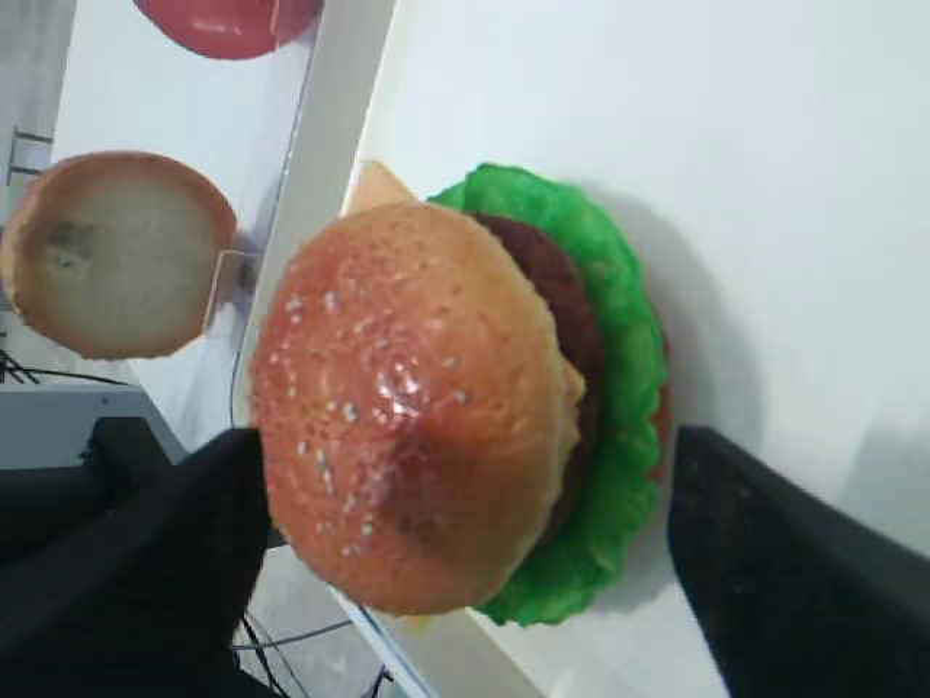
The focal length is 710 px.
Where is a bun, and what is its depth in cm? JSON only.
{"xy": [414, 396], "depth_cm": 13.4}
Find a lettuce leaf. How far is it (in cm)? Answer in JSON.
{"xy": [557, 582], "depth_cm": 17.4}
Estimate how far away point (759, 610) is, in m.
0.090
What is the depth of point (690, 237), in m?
0.179
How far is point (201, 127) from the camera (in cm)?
41.0
